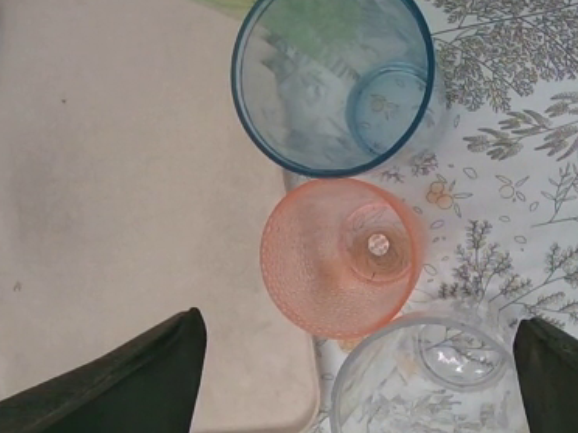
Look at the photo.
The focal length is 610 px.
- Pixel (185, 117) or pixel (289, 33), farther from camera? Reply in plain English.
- It would be pixel (185, 117).
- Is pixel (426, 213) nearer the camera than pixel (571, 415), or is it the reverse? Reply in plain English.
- Pixel (571, 415) is nearer.
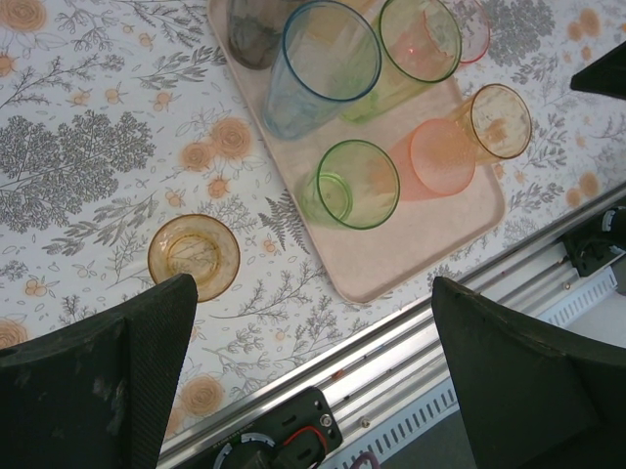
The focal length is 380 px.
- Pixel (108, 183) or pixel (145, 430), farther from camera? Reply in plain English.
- It would be pixel (108, 183).
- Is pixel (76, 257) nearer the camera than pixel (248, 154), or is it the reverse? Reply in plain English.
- Pixel (76, 257) is nearer.
